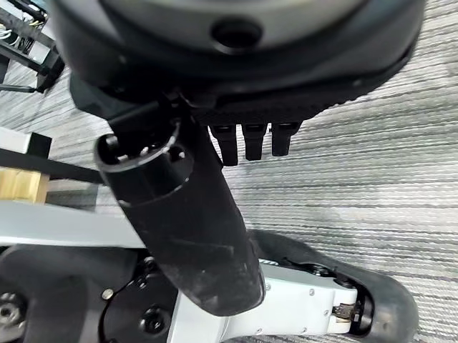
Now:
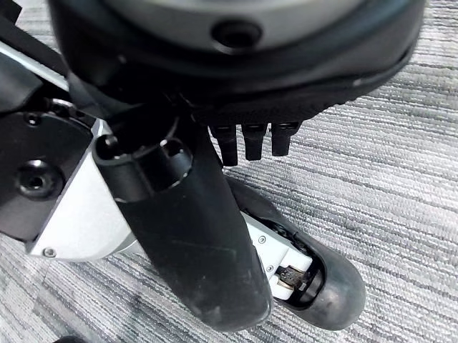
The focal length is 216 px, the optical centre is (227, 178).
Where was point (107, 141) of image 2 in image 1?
on the gripper
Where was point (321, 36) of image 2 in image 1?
on the gripper
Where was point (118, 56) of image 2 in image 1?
on the gripper
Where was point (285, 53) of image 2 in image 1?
on the gripper
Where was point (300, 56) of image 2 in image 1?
on the gripper
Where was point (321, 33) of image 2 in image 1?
on the gripper
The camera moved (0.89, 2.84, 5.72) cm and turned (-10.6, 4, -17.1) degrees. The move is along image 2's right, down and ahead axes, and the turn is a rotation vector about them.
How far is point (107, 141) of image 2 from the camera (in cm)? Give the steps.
Match in image 1: it moves with the camera, so can't triangulate
Depth by eye ≈ 6.4 cm
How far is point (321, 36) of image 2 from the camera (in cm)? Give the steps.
Match in image 1: it moves with the camera, so can't triangulate
Depth by eye ≈ 4.3 cm
